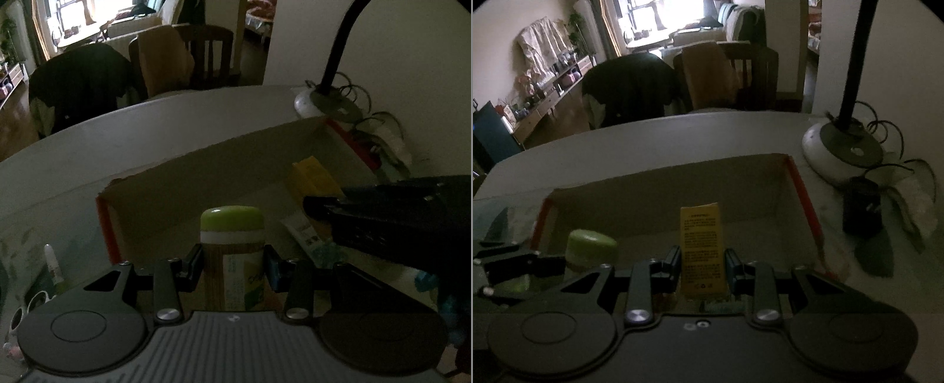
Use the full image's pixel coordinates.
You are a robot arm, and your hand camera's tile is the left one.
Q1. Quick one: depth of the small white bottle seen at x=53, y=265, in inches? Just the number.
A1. 7.9

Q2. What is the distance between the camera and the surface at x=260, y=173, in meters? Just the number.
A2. 0.262

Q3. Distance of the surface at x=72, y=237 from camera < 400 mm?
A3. yes

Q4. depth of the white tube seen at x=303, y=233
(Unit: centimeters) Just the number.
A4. 23.4

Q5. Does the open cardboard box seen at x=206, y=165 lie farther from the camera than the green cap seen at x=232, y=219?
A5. yes

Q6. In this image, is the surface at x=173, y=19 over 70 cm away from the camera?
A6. yes

